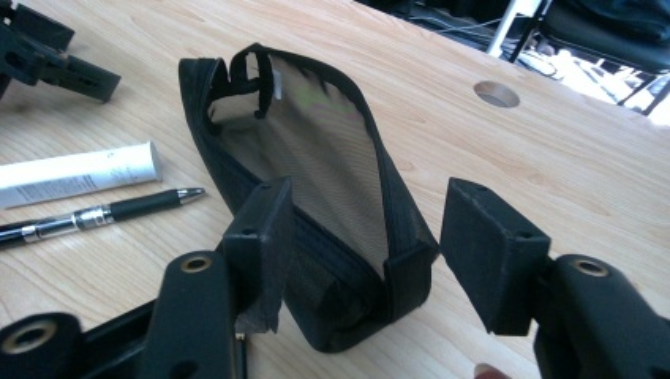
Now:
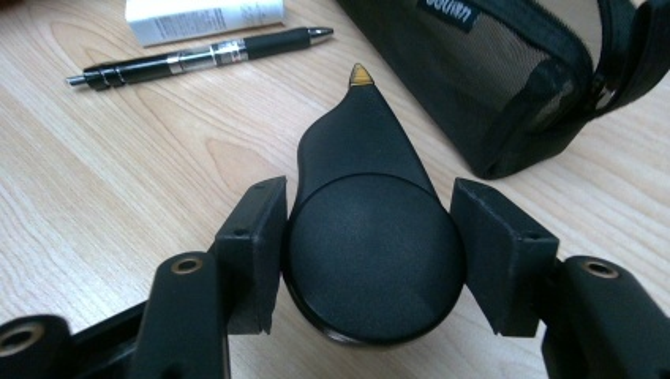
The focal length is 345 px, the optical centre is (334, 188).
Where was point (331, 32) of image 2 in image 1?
[202, 192]
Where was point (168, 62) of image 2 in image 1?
[22, 233]
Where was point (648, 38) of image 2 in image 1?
[394, 286]
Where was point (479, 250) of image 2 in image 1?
on the gripper
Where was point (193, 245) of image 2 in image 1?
out of view
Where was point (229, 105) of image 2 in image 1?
[85, 276]
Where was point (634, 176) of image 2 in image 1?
[458, 336]
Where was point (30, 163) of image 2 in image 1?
out of view
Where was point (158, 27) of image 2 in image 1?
[21, 193]
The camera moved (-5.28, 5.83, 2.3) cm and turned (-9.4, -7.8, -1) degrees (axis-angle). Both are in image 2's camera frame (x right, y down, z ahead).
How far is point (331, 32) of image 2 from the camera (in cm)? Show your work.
Same point in image 1: (202, 192)
Lens distortion: small
Without the rotation = (202, 192) rotated by (9.4, 7.8, 1) degrees = (253, 134)
Shift in y = 134 - 32 = 102 px
Pixels from centre = 134 - 188 = -54 px
Depth = (focal length × move down - pixels from centre × move ahead) / shift = (345 × 5.83 - (-54) × 2.3) / 102 = (2011.35 - (-124.2)) / 102 = 2135.55 / 102 = 20.9 cm
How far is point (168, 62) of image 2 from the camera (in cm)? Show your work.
Same point in image 1: (22, 233)
Lens distortion: small
Without the rotation = (22, 233) rotated by (9.4, 7.8, 1) degrees = (100, 170)
Shift in y = 170 - 62 = 108 px
Pixels from centre = 170 - 188 = -18 px
Depth = (focal length × move down - pixels from centre × move ahead) / shift = (345 × 5.83 - (-18) × 2.3) / 108 = (2011.35 - (-41.4)) / 108 = 2052.75 / 108 = 19.0 cm
